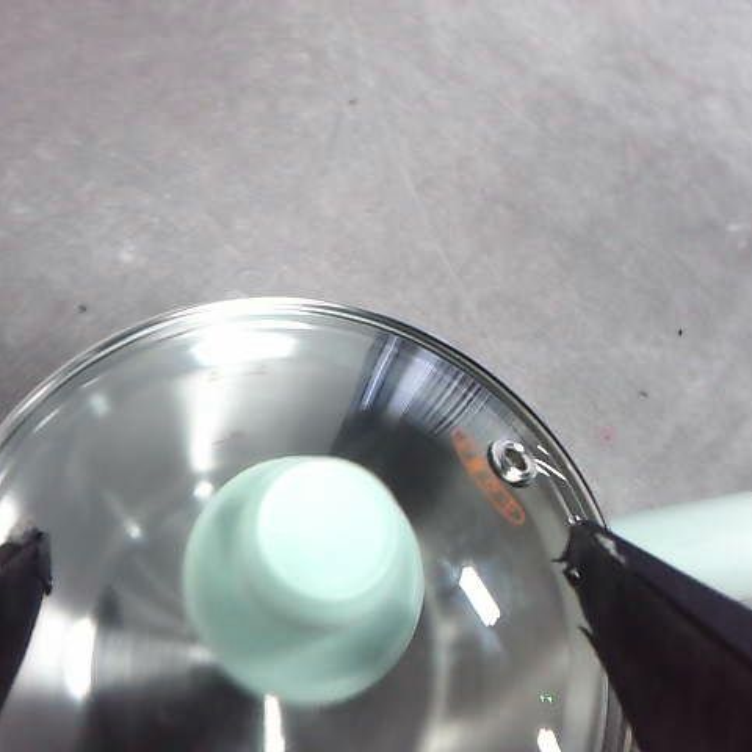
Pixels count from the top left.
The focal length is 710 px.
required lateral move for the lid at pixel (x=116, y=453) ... left
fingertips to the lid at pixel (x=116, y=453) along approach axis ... 5.3 centimetres
